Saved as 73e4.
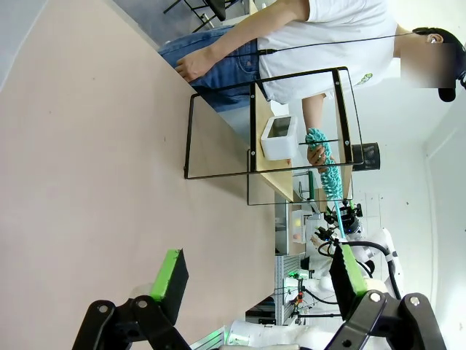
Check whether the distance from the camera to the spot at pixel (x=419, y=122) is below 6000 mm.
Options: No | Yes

Yes

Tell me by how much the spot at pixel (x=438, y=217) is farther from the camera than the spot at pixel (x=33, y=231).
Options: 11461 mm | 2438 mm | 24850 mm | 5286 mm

2438 mm

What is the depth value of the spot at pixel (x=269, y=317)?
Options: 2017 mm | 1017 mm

2017 mm

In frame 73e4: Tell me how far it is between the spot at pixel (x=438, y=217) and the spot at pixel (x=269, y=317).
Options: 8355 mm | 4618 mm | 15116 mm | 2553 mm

2553 mm

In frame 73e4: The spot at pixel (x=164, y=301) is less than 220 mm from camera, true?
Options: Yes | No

Yes

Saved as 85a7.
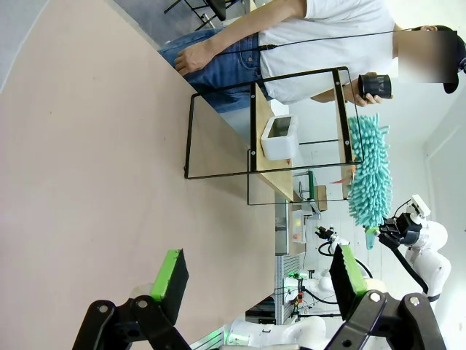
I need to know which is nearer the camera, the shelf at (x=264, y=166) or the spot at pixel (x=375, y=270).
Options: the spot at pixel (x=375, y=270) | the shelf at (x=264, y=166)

the shelf at (x=264, y=166)

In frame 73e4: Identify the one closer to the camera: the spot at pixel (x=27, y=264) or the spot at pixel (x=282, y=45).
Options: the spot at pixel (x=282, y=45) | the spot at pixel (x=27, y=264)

the spot at pixel (x=27, y=264)

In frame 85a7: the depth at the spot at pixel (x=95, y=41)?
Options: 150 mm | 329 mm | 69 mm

329 mm

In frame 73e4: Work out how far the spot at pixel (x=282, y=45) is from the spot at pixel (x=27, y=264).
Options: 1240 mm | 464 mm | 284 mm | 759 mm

759 mm

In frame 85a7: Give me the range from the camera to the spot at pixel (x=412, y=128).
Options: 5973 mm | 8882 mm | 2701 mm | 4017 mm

2701 mm

